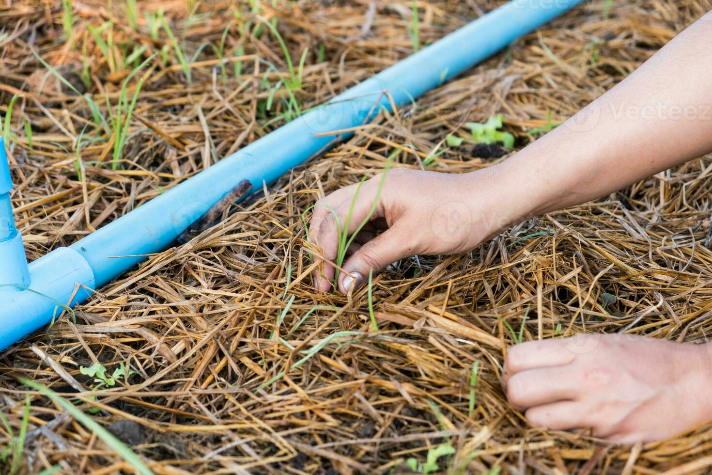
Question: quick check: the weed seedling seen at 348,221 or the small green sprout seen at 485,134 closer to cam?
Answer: The weed seedling

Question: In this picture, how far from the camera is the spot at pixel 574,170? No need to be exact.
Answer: Approx. 687 mm

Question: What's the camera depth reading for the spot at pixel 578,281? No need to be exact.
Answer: Approx. 733 mm

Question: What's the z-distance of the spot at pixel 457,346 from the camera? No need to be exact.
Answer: Approx. 678 mm

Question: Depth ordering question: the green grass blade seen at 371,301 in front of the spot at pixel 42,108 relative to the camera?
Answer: Yes

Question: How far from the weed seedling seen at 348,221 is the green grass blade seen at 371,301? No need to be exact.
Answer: Approx. 61 mm

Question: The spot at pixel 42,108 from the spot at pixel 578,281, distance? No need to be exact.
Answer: Approx. 567 mm

